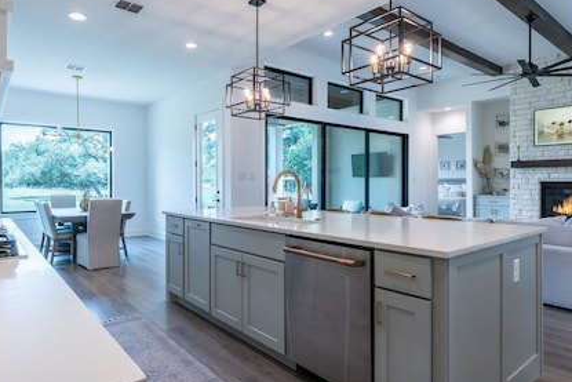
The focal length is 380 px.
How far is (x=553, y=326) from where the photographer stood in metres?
3.33

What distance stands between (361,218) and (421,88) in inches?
267

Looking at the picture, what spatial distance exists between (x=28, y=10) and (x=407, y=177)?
7.37 m

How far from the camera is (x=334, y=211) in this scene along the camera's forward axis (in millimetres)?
3794

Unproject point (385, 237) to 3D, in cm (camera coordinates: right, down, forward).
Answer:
(48, 23, 196)

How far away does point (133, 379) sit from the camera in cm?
60

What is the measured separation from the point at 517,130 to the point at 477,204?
5.36 ft

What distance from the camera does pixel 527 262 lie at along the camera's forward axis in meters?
2.28

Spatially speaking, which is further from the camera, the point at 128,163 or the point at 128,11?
the point at 128,163

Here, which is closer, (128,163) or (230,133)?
(230,133)

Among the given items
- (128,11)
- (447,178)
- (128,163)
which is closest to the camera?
(128,11)

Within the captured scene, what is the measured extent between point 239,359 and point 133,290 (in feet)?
6.48

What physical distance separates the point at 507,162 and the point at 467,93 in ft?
5.60

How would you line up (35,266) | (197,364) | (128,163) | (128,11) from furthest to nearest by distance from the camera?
(128,163) → (128,11) → (197,364) → (35,266)

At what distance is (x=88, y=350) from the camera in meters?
0.69

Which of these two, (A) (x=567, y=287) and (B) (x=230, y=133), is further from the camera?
(B) (x=230, y=133)

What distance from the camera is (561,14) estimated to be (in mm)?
5286

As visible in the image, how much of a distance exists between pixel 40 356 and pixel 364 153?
7331mm

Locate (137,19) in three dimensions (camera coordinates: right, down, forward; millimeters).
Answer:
(-1577, -1797, 3852)

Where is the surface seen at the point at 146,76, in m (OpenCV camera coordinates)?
(-2.26, -1.84, 5.92)

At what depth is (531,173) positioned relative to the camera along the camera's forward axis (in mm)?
7215

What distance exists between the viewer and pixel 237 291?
2.76 metres

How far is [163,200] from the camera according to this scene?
7407mm
